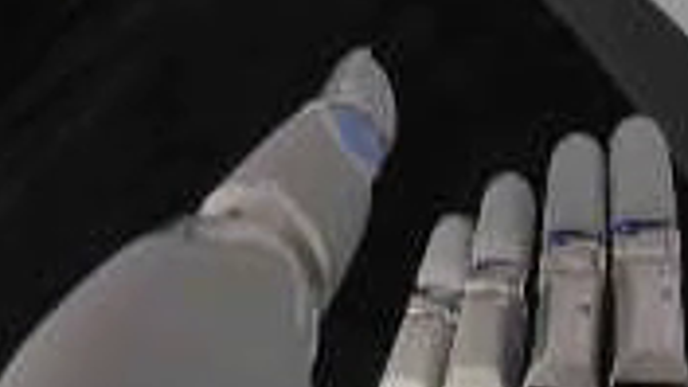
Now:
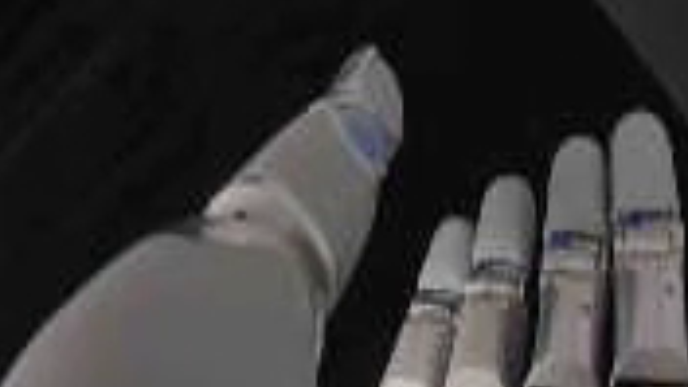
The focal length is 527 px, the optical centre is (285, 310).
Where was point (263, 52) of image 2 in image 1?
[267, 90]
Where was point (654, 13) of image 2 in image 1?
[632, 54]
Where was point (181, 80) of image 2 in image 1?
[187, 116]
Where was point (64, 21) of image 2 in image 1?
[72, 57]
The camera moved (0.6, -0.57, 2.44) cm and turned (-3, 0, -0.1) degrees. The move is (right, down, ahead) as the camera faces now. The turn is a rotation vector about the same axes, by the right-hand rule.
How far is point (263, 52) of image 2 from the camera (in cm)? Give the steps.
In image 1: (267, 90)
Lens distortion: too large to triangulate
Depth by eye ≈ 89.3 cm
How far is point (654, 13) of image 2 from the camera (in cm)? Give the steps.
In image 1: (632, 54)
Lens distortion: too large to triangulate
Depth by eye ≈ 20.9 cm
